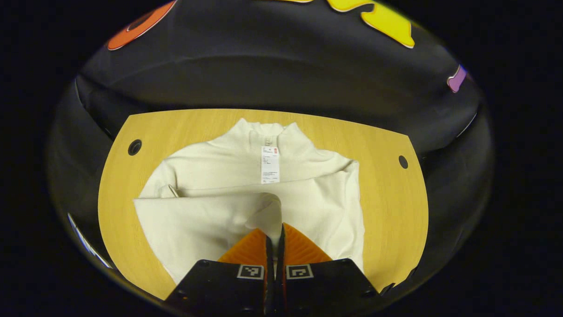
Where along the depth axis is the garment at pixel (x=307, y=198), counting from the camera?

27.0 cm

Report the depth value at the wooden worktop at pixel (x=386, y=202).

30.5 cm

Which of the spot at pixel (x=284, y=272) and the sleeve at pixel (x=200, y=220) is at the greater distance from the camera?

the sleeve at pixel (x=200, y=220)

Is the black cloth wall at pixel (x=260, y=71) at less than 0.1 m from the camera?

no

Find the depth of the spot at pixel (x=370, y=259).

22.9 cm

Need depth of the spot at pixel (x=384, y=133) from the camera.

41.6 cm

